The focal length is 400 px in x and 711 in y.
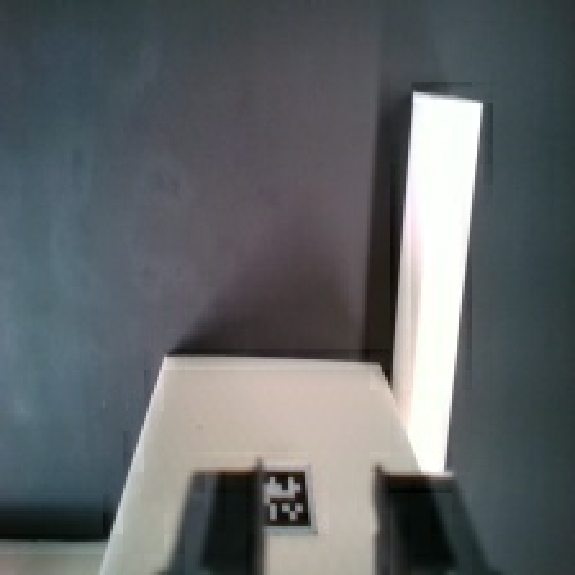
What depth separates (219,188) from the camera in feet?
0.68

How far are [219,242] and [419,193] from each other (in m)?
0.10

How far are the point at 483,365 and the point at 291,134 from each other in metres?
0.14

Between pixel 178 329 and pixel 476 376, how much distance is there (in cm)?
17.0

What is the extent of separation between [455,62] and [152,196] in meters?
0.16

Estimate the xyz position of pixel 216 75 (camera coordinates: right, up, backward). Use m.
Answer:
(-0.036, 0.057, -0.198)

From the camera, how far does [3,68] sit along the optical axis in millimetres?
191

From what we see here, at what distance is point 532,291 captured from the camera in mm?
230

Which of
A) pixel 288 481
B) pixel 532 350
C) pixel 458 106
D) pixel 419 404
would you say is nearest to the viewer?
pixel 288 481

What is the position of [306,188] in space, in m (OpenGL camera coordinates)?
(0.008, 0.028, -0.211)

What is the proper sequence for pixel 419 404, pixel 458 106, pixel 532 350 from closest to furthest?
pixel 458 106
pixel 419 404
pixel 532 350

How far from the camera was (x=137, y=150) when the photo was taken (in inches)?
7.93

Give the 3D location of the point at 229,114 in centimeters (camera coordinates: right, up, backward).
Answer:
(-3.1, 4.7, -20.2)

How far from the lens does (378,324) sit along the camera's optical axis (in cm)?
22.6

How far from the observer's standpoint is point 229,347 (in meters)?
0.22

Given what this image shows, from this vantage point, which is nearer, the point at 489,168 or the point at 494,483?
the point at 489,168

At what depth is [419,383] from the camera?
20.1cm

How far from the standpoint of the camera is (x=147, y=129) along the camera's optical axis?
0.656ft

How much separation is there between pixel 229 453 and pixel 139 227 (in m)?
0.10

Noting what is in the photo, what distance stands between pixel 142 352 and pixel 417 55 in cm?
16.7

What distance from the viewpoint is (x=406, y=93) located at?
8.13 inches

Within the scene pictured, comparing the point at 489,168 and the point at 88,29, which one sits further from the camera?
the point at 489,168
